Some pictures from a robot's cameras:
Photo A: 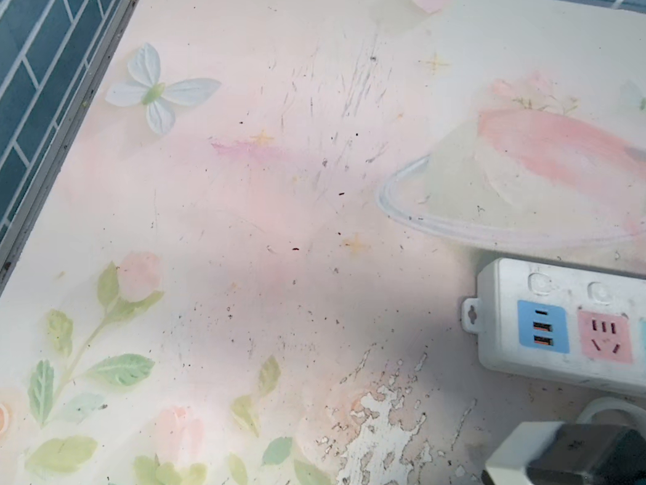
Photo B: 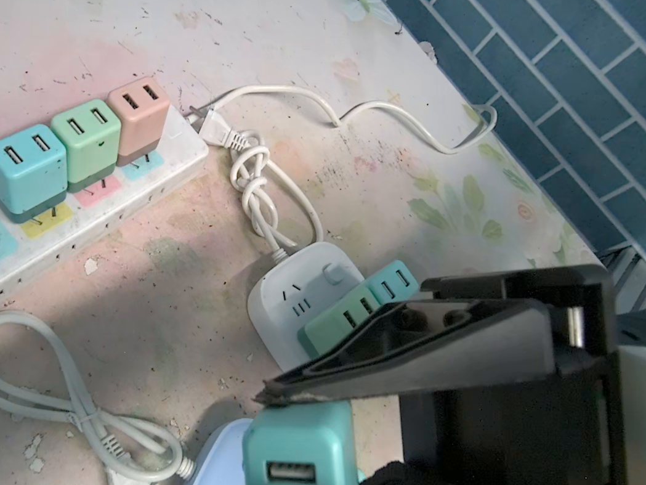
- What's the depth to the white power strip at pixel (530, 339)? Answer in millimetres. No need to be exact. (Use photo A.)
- 349mm.
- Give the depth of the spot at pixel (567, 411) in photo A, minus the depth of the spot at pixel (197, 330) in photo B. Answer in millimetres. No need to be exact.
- 65mm.
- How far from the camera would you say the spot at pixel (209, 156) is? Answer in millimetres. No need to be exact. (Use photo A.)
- 408mm.
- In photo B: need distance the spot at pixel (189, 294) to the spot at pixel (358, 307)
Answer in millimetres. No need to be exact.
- 126mm.
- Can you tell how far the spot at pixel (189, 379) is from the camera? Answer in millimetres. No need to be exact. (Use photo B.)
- 277mm.
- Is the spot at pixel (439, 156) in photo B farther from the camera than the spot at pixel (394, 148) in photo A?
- Yes.
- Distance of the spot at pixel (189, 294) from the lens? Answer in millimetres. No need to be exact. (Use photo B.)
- 306mm.
